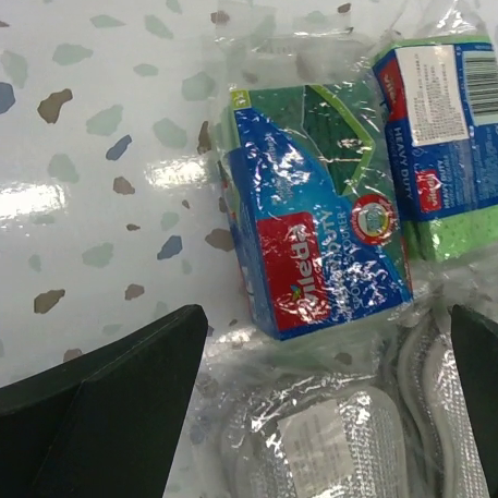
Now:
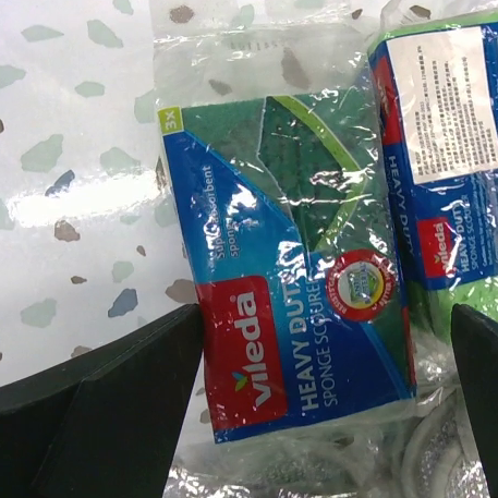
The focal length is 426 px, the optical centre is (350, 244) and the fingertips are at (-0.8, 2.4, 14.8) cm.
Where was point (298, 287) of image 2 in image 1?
[333, 220]
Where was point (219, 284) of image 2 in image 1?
[280, 218]
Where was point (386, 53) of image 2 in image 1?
[394, 57]
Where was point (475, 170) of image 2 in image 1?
[451, 139]
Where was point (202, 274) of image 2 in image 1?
[267, 211]
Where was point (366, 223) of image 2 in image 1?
[375, 176]
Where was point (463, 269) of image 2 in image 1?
[445, 206]
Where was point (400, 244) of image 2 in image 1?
[398, 192]
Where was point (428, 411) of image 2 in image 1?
[416, 322]
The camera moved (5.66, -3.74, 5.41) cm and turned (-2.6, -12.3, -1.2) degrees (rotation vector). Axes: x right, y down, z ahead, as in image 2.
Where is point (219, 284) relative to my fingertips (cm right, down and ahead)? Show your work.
In image 1: (280, 218)
Lens distortion: small
Corrected for the turn = (280, 218) rotated by (2.6, 12.3, 1.2) degrees = (373, 198)
Shift in x = 373 - 219 = 154 px
Pixels from centre = 373 - 350 = 23 px
Depth = (focal length * move right - pixels from centre * move ahead) / shift = (426 * 5.66 - 23 * 5.41) / 154 = (2411.16 - 124.43) / 154 = 2286.73 / 154 = 14.8 cm
Right of the camera = (x - centre x) * depth / focal length = (219 - 350) * 14.8 / 426 = -4.6 cm
Down from the camera = (y - centre y) * depth / focal length = (284 - 244) * 14.8 / 426 = 1.4 cm
From the fingertips = (right, down, depth) - fingertips = (-4.6, 1.4, 14.8) - (-0.8, 2.4, 14.8) = (-3.8, -1.0, 0.0) cm
Is that point where the fingertips would close? maybe
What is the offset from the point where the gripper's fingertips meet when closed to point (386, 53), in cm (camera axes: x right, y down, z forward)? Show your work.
In image 1: (394, 57)
Lens distortion: small
Corrected for the turn = (394, 57) rotated by (2.6, 12.3, 1.2) degrees = (497, 26)
Shift in x = 497 - 386 = 111 px
Pixels from centre = 497 - 350 = 147 px
Depth = (focal length * move right - pixels from centre * move ahead) / shift = (426 * 5.66 - 147 * 5.41) / 111 = (2411.16 - 795.27) / 111 = 1615.89 / 111 = 14.6 cm
Right of the camera = (x - centre x) * depth / focal length = (386 - 350) * 14.6 / 426 = 1.2 cm
Down from the camera = (y - centre y) * depth / focal length = (53 - 244) * 14.6 / 426 = -6.5 cm
From the fingertips = (right, down, depth) - fingertips = (1.2, -6.5, 14.6) - (-0.8, 2.4, 14.8) = (2.0, -8.9, -0.2) cm
Is that point where the fingertips would close? no
